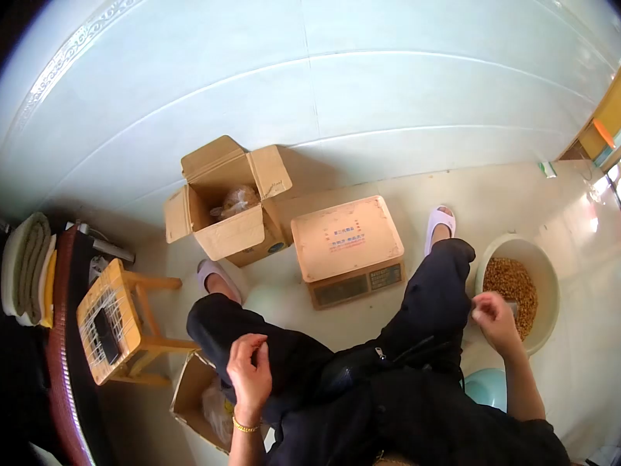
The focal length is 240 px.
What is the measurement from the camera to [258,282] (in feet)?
2.891

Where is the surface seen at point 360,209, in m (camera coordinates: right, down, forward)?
(0.166, -0.078, 0.792)

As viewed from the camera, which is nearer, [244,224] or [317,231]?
[244,224]

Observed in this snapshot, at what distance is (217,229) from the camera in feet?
2.015

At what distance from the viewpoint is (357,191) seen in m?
0.981

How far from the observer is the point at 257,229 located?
2.040ft

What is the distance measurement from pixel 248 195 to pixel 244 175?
0.080m

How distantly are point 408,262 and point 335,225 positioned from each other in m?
0.338

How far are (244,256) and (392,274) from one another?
20.43 inches

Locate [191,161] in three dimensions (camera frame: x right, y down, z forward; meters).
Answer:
(-0.368, -0.220, 0.652)

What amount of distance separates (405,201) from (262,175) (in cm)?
61.4

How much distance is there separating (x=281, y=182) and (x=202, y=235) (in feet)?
0.855

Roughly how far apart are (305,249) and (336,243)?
0.334ft

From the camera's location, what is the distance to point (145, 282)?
699 millimetres

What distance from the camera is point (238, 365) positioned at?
0.321 metres

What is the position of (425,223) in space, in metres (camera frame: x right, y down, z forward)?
(0.475, -0.041, 0.914)

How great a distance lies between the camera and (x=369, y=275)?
75.6cm

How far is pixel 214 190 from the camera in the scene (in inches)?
30.42

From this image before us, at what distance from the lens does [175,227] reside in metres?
0.624
